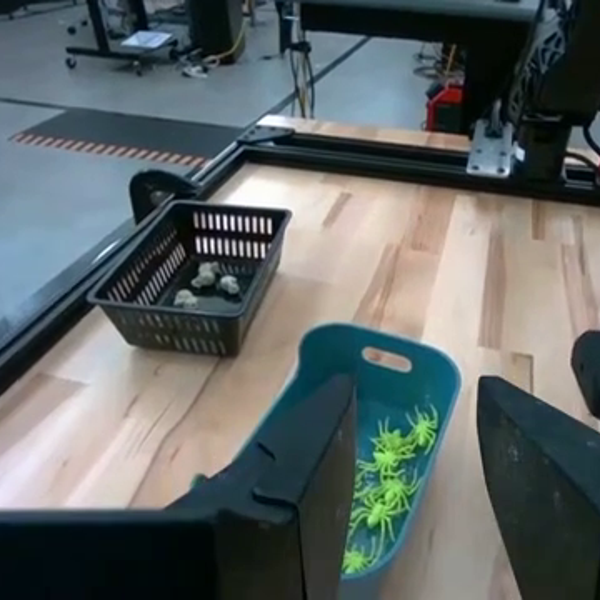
The off-center distance of the teal bin at (332, 359) from the gripper centerline is 3.5 cm left.
The along-axis distance from the fingertips to the teal bin at (332, 359) works out to 22.4 cm.
